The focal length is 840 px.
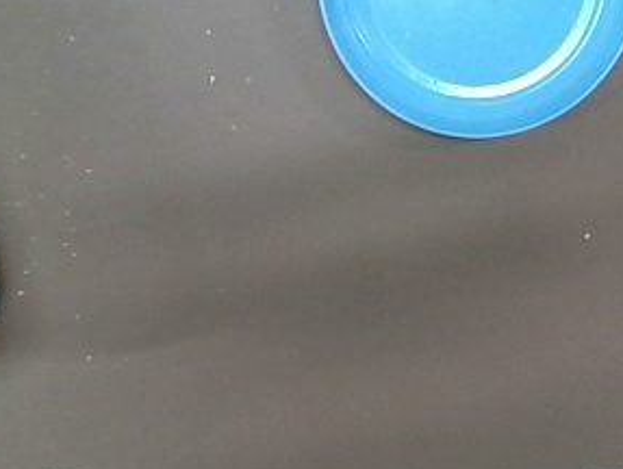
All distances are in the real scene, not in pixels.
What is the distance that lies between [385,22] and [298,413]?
279 mm

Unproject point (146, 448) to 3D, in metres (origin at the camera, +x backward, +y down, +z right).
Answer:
(-0.623, 0.151, -0.115)

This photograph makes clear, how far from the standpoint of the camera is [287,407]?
0.607m

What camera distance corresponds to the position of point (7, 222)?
577 mm

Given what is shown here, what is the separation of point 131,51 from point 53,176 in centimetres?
9.9

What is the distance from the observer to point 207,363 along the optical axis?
600 mm

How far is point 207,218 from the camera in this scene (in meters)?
0.568

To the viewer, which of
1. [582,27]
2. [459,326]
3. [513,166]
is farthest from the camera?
[459,326]

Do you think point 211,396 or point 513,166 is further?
point 211,396

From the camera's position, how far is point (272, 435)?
2.014 ft

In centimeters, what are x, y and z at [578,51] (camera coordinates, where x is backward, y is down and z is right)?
(-50.9, -11.5, 16.8)

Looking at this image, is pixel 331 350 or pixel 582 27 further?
pixel 331 350

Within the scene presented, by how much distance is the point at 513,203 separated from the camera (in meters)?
0.553

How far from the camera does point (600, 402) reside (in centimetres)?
59.3

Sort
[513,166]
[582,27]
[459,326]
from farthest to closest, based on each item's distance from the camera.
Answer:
1. [459,326]
2. [513,166]
3. [582,27]

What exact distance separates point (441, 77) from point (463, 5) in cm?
4.6

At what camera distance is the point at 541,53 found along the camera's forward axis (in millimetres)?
514

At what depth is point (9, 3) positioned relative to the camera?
21.00 inches

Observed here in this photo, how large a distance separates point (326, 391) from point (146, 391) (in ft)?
0.412

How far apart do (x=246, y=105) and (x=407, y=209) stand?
12.5 cm

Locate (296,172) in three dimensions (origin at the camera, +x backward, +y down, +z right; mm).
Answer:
(-556, -41, -9)

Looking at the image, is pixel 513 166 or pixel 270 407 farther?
pixel 270 407

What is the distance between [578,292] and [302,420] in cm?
21.4
